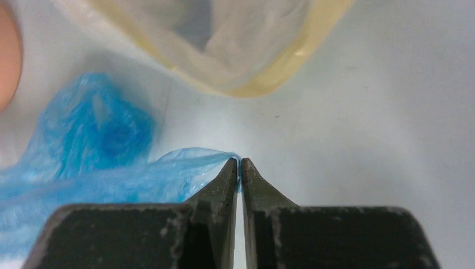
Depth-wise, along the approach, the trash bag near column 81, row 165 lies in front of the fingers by 6.6 cm.
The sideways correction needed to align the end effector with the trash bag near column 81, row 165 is 18.2 cm to the left.
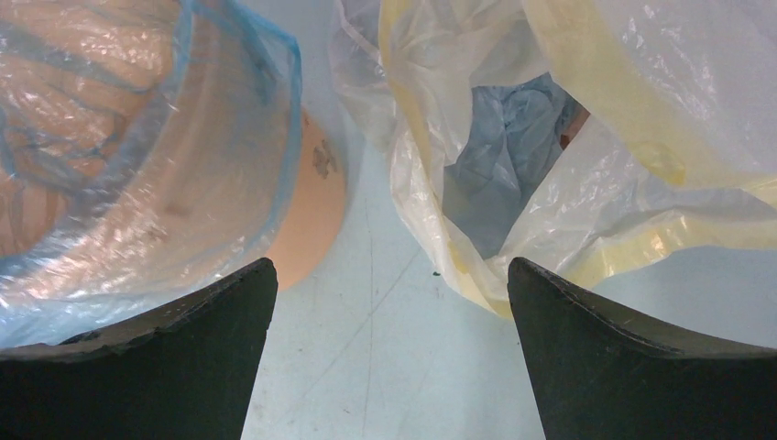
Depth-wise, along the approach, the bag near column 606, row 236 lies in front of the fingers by 12.4 cm.
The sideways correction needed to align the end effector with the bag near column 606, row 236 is 19.0 cm to the right.
